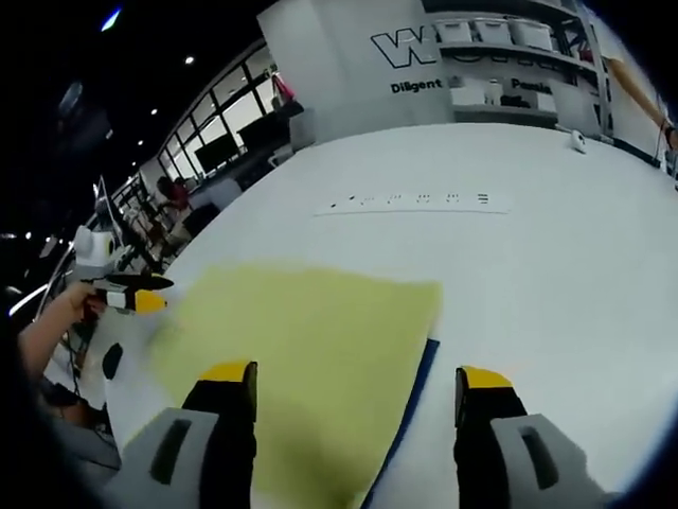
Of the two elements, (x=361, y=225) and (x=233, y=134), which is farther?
(x=233, y=134)

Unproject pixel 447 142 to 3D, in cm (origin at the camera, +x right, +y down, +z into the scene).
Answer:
(23.6, -30.6, 45.9)

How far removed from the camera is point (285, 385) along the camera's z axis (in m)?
0.152

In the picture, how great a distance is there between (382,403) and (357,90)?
8.463ft

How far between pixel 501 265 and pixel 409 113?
87.4 centimetres

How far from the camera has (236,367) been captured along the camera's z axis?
89 millimetres

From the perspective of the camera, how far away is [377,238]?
25.7 cm

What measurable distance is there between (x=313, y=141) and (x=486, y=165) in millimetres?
1900

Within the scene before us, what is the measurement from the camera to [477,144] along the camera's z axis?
0.410 metres

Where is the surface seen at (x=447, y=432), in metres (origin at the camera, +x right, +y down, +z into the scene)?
(0.057, 0.101, 0.098)

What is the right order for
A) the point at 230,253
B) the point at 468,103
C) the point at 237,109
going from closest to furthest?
1. the point at 230,253
2. the point at 468,103
3. the point at 237,109

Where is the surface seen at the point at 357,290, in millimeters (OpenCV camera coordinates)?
(5, 22, 204)

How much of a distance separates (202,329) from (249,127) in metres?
3.741

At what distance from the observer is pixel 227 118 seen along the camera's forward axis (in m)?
2.950

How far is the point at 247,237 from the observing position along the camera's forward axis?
0.390 meters

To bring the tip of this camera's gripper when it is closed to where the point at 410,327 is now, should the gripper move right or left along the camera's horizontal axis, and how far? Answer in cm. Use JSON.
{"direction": "right", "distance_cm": 3.2}

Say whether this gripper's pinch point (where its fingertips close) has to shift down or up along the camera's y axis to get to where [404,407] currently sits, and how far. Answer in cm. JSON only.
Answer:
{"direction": "down", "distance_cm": 3.3}

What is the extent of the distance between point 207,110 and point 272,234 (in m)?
4.754

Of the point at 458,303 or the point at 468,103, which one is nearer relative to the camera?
the point at 458,303

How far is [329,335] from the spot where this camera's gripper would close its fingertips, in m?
0.057

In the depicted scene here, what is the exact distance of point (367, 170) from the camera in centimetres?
44.1

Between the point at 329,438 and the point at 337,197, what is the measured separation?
35.0 cm

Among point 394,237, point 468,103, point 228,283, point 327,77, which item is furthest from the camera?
point 327,77

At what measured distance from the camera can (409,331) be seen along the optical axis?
0.157 m

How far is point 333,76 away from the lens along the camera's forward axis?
5.490 ft

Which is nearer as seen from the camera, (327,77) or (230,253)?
(230,253)

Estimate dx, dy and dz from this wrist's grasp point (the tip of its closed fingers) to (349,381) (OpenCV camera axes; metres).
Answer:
(-0.014, 0.026, 0.015)
